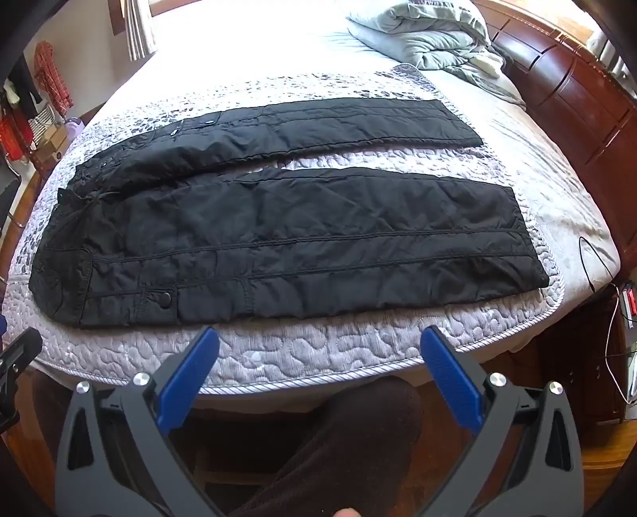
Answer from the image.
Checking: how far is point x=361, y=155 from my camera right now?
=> Roughly 35.2cm.
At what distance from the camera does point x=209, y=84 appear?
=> Roughly 55.9cm from the viewpoint.
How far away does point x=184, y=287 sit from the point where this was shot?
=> I'd estimate 24.3cm.
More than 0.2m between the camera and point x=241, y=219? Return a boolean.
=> true
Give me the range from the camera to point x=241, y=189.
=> It's 30.5cm away.
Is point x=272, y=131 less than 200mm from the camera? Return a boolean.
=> false
